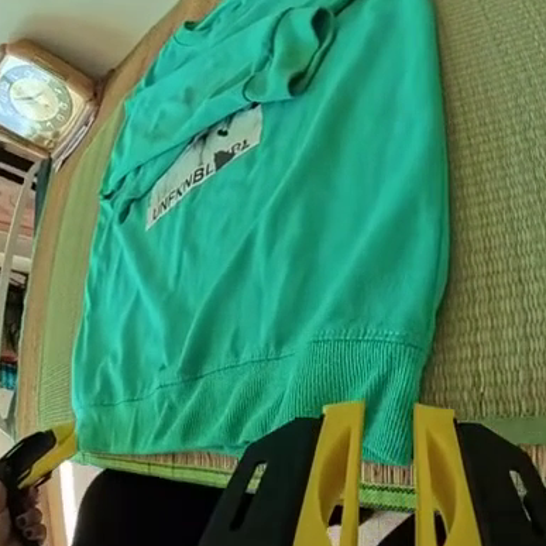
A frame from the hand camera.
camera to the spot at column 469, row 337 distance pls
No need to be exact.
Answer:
7 in
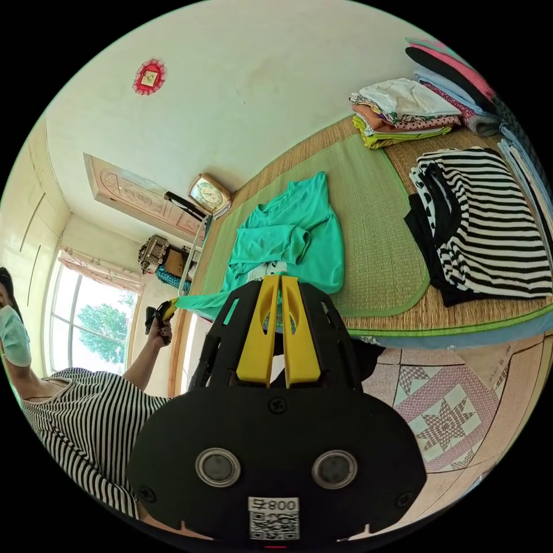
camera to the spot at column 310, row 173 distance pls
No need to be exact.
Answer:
24 in
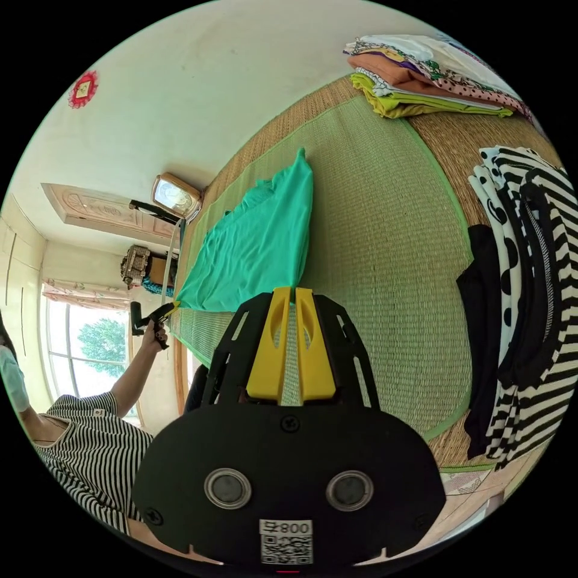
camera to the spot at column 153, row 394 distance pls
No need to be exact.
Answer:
86 in
